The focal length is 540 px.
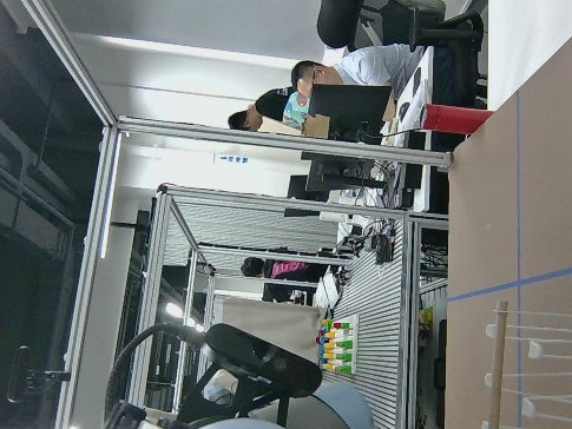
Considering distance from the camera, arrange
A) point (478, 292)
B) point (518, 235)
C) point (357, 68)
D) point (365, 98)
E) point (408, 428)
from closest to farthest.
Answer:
point (518, 235) < point (478, 292) < point (408, 428) < point (365, 98) < point (357, 68)

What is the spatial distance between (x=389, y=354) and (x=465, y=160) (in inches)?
36.15

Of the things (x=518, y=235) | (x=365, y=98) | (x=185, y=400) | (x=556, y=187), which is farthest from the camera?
(x=365, y=98)

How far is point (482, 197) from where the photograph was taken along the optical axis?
1246 millimetres

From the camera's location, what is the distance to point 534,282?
96.0cm

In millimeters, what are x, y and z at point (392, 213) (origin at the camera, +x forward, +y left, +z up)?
(2105, -413, 2)

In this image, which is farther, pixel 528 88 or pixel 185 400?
pixel 528 88

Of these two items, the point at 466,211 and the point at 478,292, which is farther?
the point at 466,211

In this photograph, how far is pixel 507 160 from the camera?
1.126 m

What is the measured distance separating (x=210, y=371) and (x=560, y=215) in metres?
0.738

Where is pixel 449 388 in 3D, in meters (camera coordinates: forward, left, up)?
(1.330, -0.408, -0.434)

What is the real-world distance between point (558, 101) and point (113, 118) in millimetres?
1033

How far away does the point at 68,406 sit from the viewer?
1.275m

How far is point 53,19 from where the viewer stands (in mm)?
1029

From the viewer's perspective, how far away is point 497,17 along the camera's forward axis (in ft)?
4.980

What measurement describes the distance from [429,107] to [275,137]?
0.413 m

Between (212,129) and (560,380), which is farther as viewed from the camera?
(212,129)

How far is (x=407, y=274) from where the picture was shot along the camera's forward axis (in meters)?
1.994

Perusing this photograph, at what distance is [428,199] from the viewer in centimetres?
203.7

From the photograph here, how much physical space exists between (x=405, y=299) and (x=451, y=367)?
0.633 m

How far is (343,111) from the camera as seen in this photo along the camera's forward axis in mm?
2333

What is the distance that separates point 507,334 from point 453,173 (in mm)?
543

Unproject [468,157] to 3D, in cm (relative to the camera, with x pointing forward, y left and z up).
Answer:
(136.1, -46.0, 14.4)
